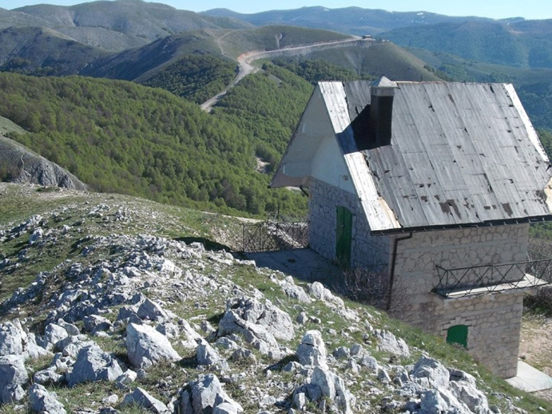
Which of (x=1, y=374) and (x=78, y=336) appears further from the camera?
(x=78, y=336)

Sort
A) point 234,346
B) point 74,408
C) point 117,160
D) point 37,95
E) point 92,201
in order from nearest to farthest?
point 74,408 → point 234,346 → point 92,201 → point 117,160 → point 37,95

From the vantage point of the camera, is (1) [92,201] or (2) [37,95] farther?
(2) [37,95]

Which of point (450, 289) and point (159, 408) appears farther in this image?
point (450, 289)

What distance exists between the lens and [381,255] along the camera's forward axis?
14.5 metres

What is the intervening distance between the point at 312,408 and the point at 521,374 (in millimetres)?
11535

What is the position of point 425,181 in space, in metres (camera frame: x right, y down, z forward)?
(3.67, -0.62, 14.71)

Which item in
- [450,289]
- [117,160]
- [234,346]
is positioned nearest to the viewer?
[234,346]

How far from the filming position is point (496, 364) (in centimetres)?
1595

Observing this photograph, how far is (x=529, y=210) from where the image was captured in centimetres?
1514

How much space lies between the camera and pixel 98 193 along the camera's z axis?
2649 centimetres

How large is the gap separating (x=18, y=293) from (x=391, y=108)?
9.54 m

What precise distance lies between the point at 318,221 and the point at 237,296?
24.5ft

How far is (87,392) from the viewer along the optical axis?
6310 mm

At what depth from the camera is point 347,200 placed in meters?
15.5

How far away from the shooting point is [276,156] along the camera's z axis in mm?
75758

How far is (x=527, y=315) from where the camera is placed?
20.1 metres

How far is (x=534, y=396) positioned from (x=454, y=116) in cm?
766

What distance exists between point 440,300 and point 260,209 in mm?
37402

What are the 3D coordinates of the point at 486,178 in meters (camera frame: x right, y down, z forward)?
(5.36, -0.74, 15.29)

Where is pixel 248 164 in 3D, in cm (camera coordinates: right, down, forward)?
(-312, -480, 6874)

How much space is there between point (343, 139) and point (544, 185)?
561cm

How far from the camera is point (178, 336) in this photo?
25.4 ft
